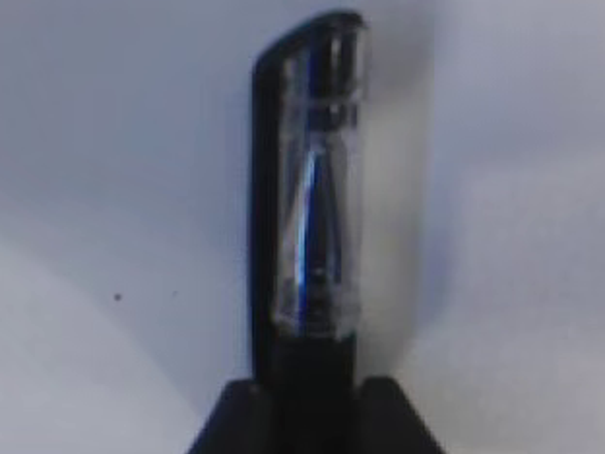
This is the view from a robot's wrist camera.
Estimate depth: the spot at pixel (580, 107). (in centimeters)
about 10.4 cm
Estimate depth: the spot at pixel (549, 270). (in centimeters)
about 11.1 cm
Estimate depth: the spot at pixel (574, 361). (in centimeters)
about 11.5 cm
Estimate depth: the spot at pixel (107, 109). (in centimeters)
about 11.5 cm
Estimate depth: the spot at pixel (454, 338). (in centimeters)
about 11.7 cm
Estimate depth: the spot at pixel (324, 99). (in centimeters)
about 10.4 cm
